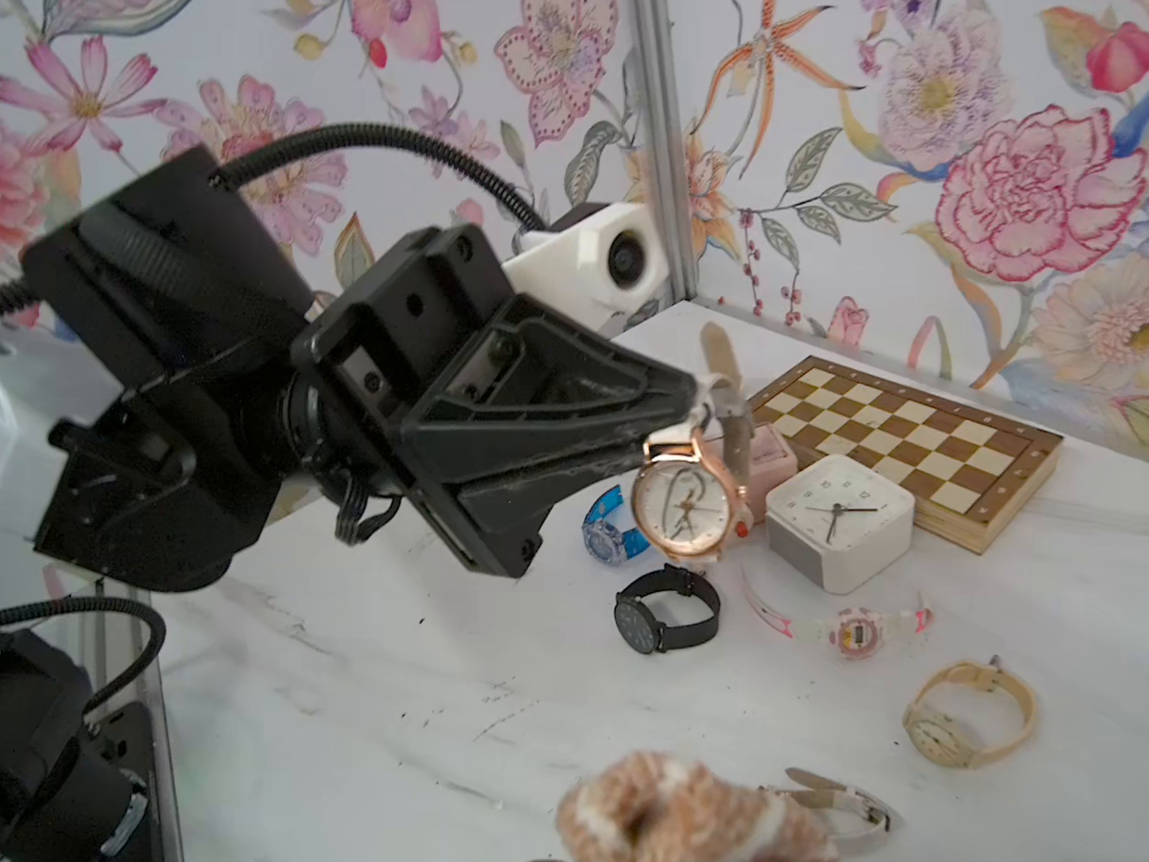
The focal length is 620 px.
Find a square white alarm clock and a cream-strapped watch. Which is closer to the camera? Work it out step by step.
Square white alarm clock: at (836, 511), depth ≈ 46.5 cm
Cream-strapped watch: at (935, 731), depth ≈ 35.1 cm
Depths: 35.1 < 46.5
Answer: cream-strapped watch
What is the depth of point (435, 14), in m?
0.633
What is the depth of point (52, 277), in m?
0.178
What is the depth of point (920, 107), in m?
0.564
